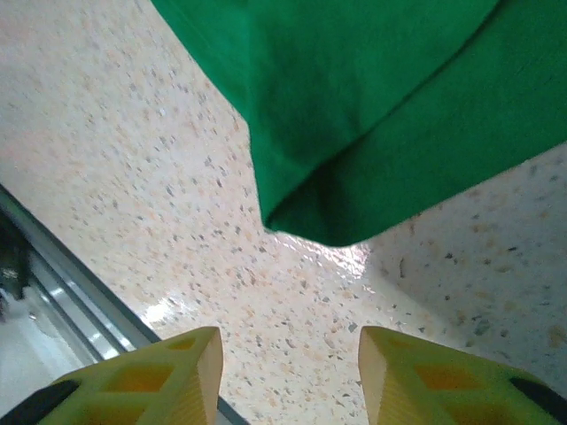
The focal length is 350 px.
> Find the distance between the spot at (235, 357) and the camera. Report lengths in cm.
Around 16.3 cm
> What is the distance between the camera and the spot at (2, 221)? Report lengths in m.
Around 0.346 m
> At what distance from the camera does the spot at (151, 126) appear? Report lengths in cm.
Around 17.9 cm
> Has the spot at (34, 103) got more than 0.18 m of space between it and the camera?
Yes
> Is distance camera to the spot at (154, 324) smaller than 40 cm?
Yes
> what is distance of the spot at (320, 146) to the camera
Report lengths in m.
Around 0.107 m
